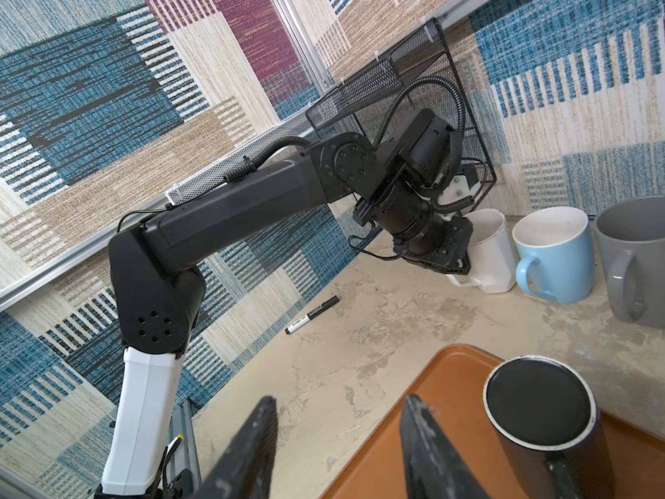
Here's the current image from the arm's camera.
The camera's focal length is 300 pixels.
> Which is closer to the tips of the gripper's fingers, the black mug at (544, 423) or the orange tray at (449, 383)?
the black mug
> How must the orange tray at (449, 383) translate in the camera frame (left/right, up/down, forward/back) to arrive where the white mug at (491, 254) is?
right by 7.8 cm, up by 16.1 cm, forward by 4.0 cm
